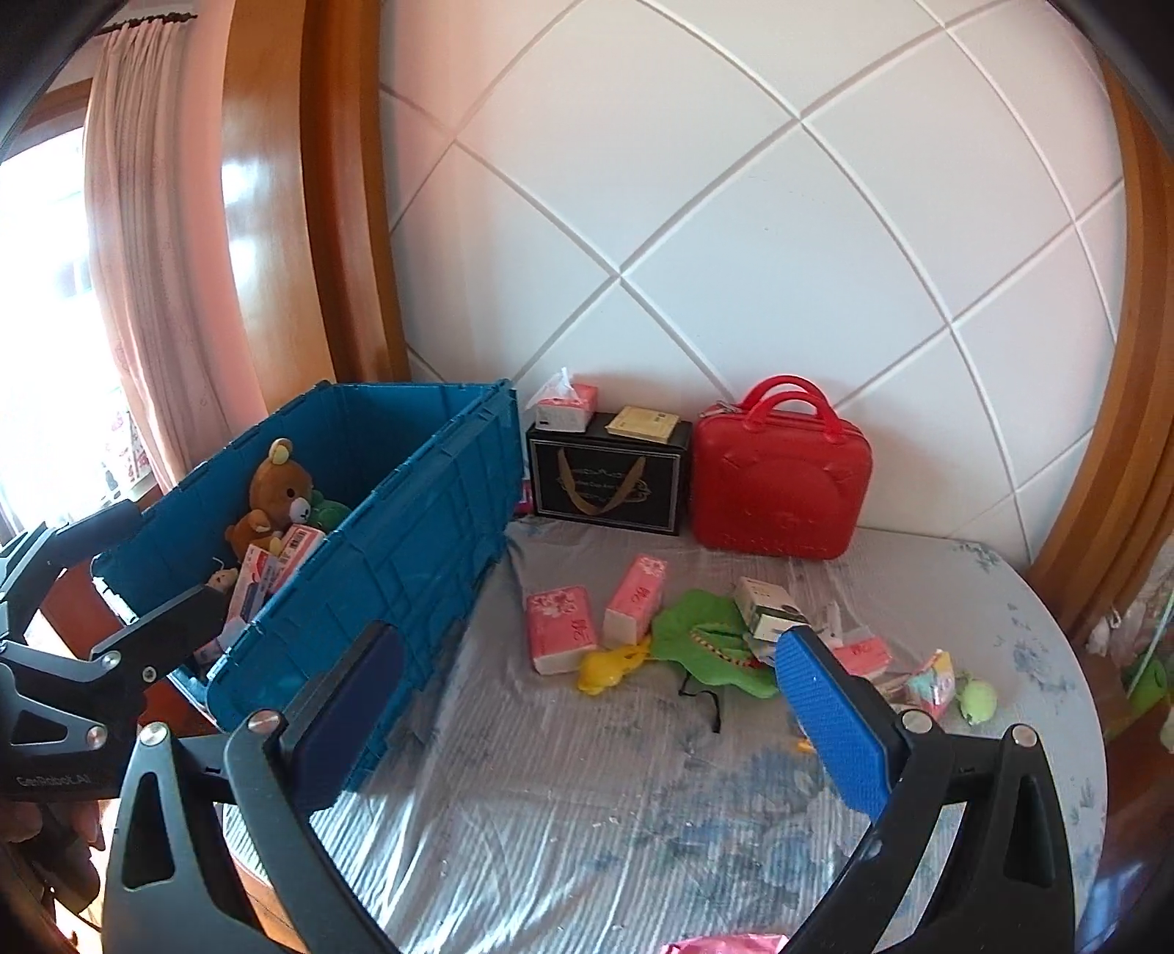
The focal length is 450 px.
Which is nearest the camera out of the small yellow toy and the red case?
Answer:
small yellow toy
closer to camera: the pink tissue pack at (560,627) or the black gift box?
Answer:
pink tissue pack
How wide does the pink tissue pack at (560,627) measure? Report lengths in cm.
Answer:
8.8
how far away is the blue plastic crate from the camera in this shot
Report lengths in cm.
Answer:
47.2
